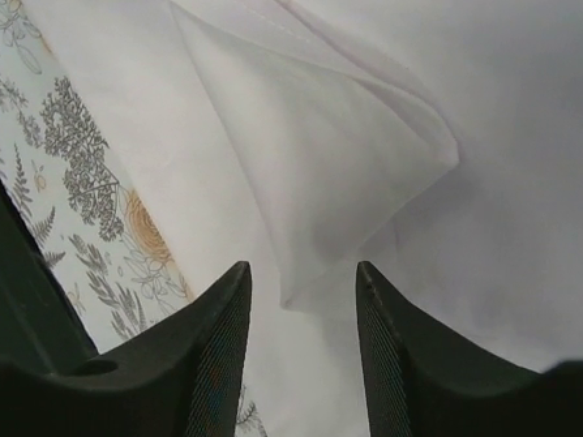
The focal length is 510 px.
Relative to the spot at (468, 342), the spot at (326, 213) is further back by 105mm.
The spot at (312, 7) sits 170mm from the camera.
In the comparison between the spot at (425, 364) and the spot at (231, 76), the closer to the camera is the spot at (425, 364).
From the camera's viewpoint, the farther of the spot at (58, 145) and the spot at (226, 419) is the spot at (58, 145).
